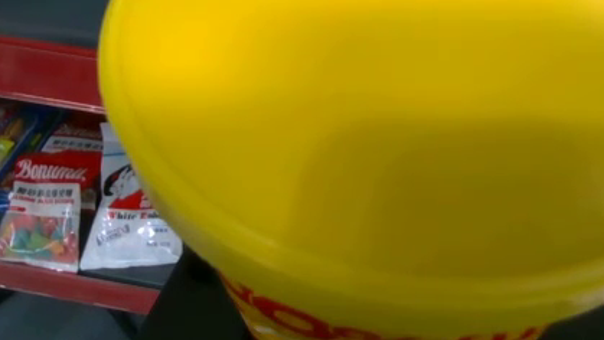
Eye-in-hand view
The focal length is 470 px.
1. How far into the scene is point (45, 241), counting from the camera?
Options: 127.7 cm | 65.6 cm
65.6 cm
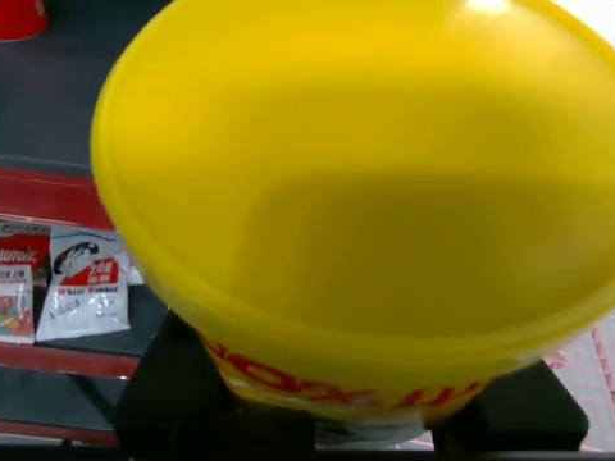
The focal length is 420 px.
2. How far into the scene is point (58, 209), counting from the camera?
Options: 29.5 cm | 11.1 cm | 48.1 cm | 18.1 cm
29.5 cm
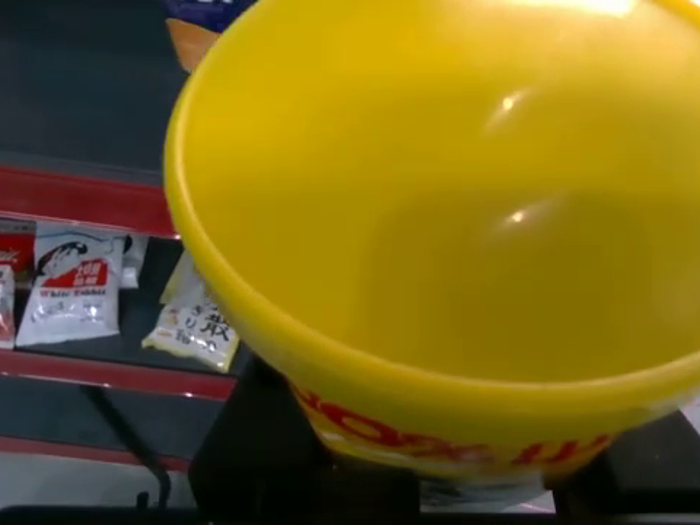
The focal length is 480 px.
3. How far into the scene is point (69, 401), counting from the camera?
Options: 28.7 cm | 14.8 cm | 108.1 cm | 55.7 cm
108.1 cm
